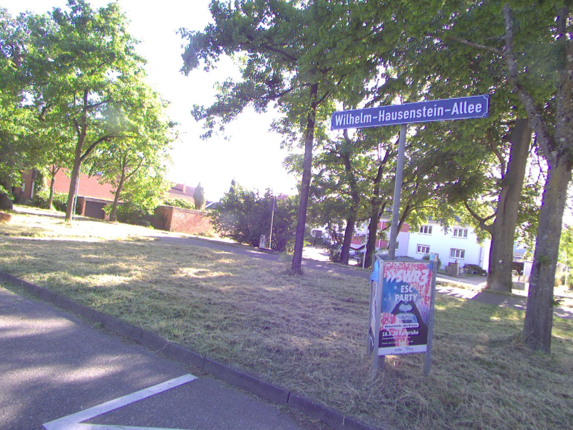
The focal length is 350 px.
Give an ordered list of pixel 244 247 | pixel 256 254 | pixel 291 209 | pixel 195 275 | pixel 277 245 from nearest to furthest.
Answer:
pixel 195 275 < pixel 256 254 < pixel 244 247 < pixel 277 245 < pixel 291 209

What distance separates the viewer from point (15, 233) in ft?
39.2

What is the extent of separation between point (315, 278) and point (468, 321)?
167 inches

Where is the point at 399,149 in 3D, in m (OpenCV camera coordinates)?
(1.09, -0.60, 3.49)

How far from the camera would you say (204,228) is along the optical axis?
33.9m

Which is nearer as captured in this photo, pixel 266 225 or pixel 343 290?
pixel 343 290

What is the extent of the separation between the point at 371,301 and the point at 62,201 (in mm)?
37972

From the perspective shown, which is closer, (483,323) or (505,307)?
(483,323)

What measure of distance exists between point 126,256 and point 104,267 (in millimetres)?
2083

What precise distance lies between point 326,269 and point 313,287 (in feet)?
20.1

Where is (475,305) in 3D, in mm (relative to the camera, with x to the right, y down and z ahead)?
(5079, 2358, 9726)

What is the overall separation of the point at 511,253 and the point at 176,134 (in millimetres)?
21996

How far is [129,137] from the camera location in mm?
18874

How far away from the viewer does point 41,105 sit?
22.3 m

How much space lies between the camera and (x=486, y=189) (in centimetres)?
1626

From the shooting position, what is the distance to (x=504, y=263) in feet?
47.4

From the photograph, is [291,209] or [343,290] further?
[291,209]

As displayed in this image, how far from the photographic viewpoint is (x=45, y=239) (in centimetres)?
1218

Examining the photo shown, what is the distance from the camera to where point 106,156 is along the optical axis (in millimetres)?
28044

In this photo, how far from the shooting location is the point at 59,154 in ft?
65.8

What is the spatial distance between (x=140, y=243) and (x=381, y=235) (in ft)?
55.2

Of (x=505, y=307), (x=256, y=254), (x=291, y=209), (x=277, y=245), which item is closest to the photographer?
(x=505, y=307)

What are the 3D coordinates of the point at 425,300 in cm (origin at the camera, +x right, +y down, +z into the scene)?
(139, 82, 358)
